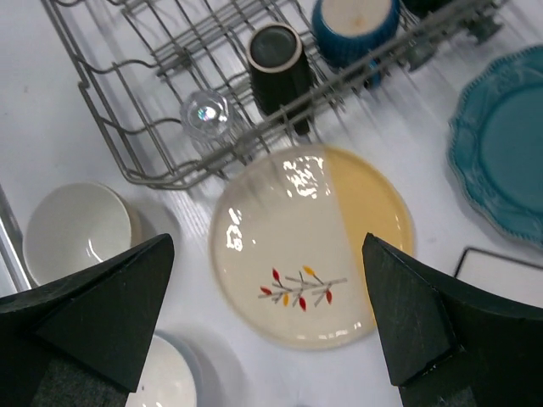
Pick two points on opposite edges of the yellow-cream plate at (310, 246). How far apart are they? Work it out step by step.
Physical size: about 21.0 cm
Edge pixels: (260, 335), (353, 154)
Size in pixels = sqrt((353 - 260)^2 + (335 - 154)^2) = 203 px
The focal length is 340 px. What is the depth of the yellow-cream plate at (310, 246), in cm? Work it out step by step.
Depth = focal length * physical size / size in pixels = 340 * 21.0 / 203 = 35.2 cm
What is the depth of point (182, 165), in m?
0.38
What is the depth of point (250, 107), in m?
0.38
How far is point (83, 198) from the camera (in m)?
0.35
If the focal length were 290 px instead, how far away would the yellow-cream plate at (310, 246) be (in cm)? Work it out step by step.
Depth = focal length * physical size / size in pixels = 290 * 21.0 / 203 = 30.0 cm
